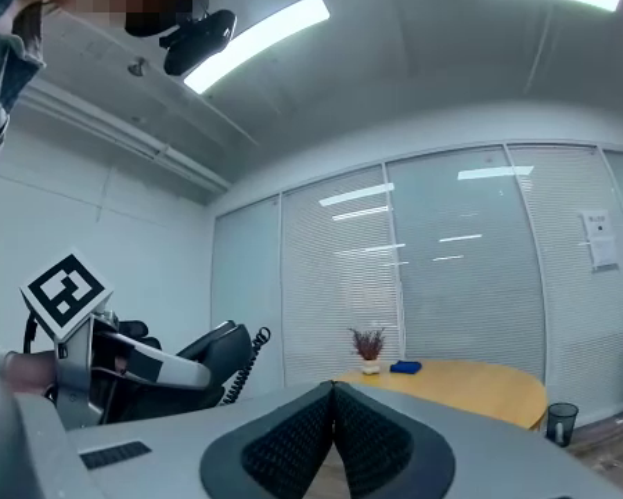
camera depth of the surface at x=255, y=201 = 2.33 m
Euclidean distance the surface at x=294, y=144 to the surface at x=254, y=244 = 1.18 m
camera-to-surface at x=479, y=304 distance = 1.11 m
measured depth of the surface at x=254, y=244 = 2.21 m
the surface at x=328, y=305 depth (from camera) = 1.65 m
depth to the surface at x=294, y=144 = 2.28 m
